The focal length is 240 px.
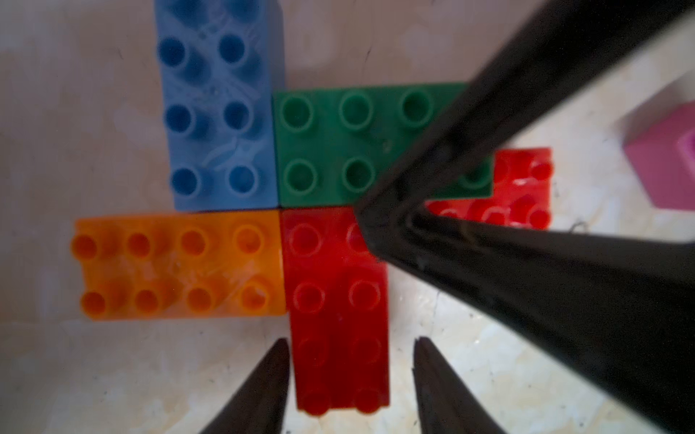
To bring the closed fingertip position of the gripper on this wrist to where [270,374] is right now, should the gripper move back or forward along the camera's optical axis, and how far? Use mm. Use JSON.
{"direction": "back", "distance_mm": 20}

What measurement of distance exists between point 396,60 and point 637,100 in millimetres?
105

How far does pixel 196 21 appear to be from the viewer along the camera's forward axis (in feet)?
0.222

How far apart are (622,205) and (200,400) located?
21.7cm

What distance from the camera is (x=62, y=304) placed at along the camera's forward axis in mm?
117

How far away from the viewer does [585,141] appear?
0.107 meters

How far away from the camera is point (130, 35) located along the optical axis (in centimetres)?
10.4

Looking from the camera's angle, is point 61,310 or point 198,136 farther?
point 61,310

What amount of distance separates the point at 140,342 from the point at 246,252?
0.098 metres

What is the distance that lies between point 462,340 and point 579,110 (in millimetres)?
109

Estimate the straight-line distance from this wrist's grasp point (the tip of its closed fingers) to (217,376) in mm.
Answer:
74

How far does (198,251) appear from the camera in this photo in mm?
74

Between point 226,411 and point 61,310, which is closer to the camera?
point 226,411

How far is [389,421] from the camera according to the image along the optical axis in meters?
0.122

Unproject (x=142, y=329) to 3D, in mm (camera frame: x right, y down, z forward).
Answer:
(-101, 52, 118)

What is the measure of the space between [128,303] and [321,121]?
7.9 centimetres

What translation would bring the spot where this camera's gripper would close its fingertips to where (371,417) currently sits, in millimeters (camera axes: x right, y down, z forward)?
(10, 44, 26)

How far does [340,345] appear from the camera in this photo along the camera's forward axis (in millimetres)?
77

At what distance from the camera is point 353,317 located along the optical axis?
0.250 ft

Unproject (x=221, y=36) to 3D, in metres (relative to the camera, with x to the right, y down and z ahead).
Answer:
(-0.035, -0.045, 0.066)

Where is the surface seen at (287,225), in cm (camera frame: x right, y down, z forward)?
(-1.9, 0.3, 7.3)

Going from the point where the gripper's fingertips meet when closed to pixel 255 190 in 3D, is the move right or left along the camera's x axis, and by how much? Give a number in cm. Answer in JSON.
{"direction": "left", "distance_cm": 2.7}

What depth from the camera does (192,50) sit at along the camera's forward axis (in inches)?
2.62

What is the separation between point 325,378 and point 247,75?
0.293 feet
